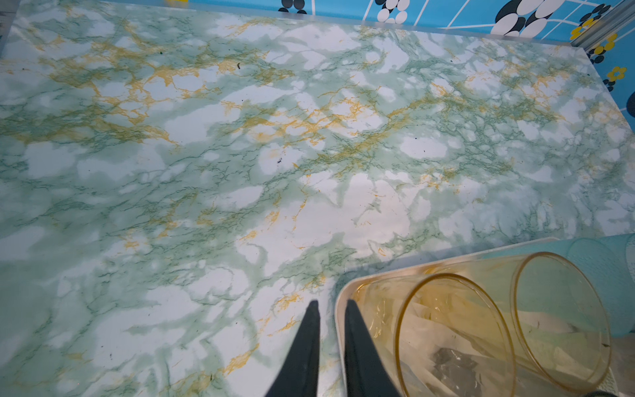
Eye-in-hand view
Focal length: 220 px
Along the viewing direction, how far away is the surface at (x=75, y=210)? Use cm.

About 24.1 centimetres.

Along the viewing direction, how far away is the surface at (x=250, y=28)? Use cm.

About 36.8 centimetres.

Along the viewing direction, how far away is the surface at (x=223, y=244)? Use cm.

About 26.2 centimetres.

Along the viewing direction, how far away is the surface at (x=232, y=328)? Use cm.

About 23.9 centimetres.

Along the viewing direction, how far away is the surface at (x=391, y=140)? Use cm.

About 35.8 centimetres.

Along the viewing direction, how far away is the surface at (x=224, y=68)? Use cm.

About 33.4 centimetres.

